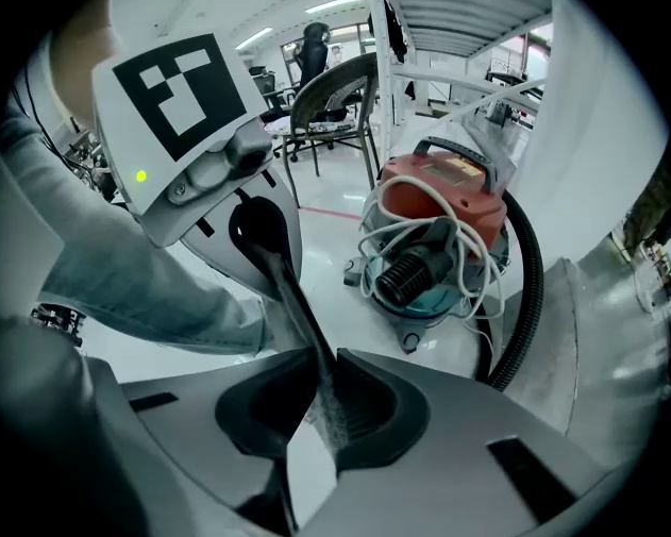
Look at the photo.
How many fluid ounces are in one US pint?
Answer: There are 16 US fluid ounces in one US pint.
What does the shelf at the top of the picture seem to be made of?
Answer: It seems to be made of metal.
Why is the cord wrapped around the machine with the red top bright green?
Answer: The cord isn't bright green; it is white or a pale off-white.
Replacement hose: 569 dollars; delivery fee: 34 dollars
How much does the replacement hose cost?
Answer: The replacement hose costs 569 dollars.
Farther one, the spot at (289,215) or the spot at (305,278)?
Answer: spot at (305,278)
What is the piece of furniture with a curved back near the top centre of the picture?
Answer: It is a chair.
